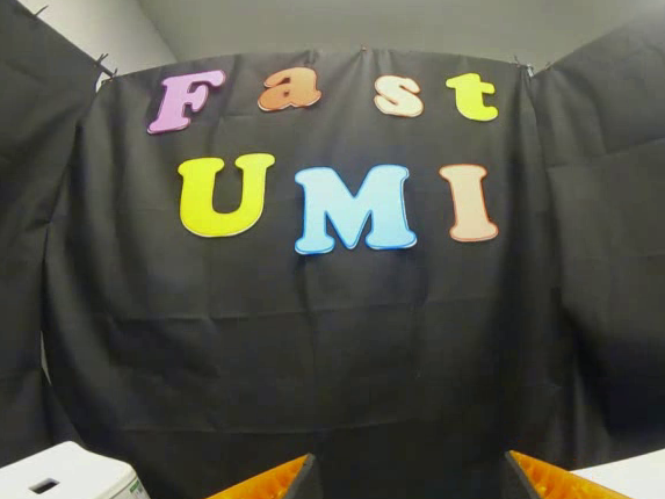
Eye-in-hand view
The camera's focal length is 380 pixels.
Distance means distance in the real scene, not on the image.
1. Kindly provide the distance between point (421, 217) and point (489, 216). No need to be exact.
231 millimeters.
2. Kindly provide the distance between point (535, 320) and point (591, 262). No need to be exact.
282 millimeters.
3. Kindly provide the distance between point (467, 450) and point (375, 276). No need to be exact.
703 millimeters.
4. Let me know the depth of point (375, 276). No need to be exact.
1095 millimeters.
